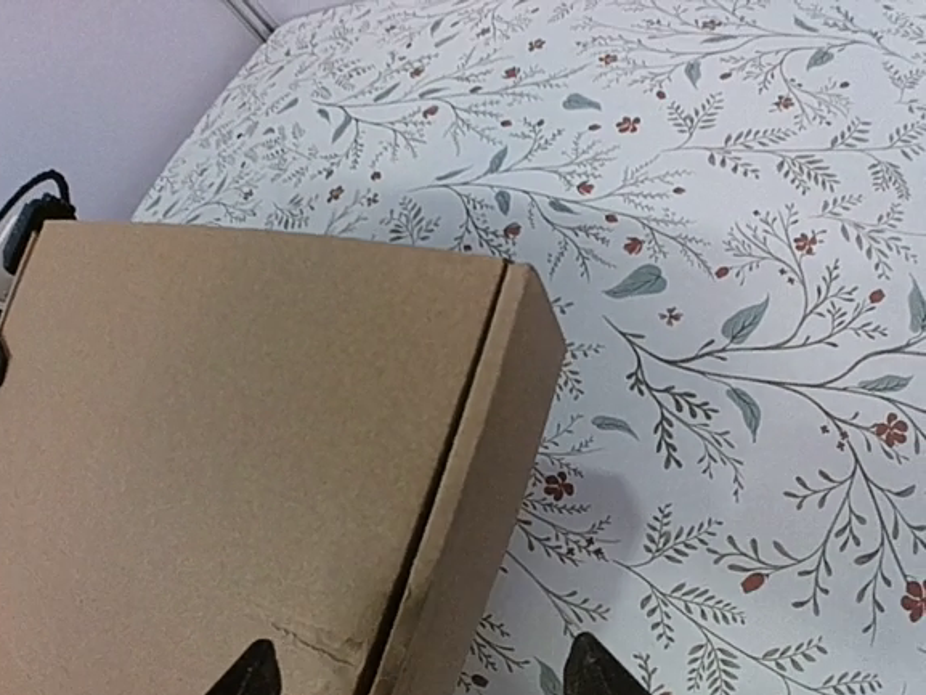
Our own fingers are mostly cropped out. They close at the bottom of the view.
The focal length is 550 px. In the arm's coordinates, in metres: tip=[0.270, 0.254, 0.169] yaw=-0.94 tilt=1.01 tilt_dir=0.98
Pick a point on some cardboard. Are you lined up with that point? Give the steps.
Cardboard: at (249, 434)
Going straight down, the gripper lands at: (587, 646)
Error right in the image ≈ -0.044 m
Error up in the image ≈ 0.053 m
Image right, in the arm's axes = (cos(yaw), sin(yaw)) = (cos(-0.94), sin(-0.94)) = (0.590, -0.808)
Image up, in the arm's axes = (-sin(yaw), cos(yaw)) = (0.808, 0.590)
Move = error right × image right + error up × image up = -0.044 × (0.590, -0.808) + 0.053 × (0.808, 0.590) = (0.017, 0.067) m
Target = tip + move = (0.270, 0.254) + (0.017, 0.067) = (0.287, 0.321) m
Length of the move = √(0.017² + 0.067²) = 0.069 m
Lined up (within 0.02 m)? 0.069 ≥ 0.02, so no
